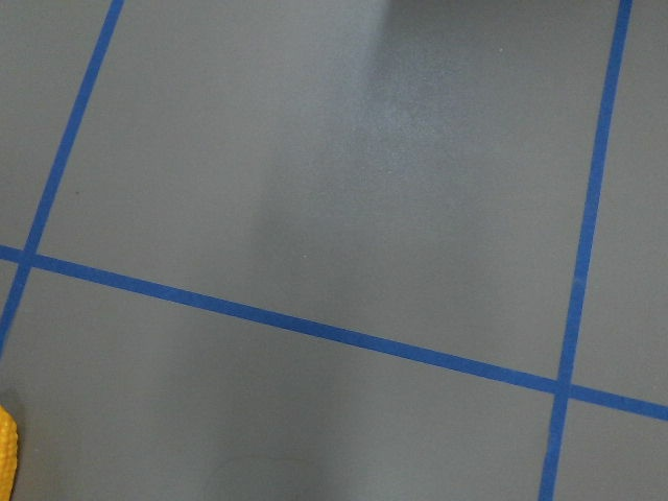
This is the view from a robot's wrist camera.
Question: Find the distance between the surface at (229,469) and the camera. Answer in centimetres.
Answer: 33.6 cm.

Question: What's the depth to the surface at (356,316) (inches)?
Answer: 13.8 in.

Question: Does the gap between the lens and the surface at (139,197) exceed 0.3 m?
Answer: Yes.

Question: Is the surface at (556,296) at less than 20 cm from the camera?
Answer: No.

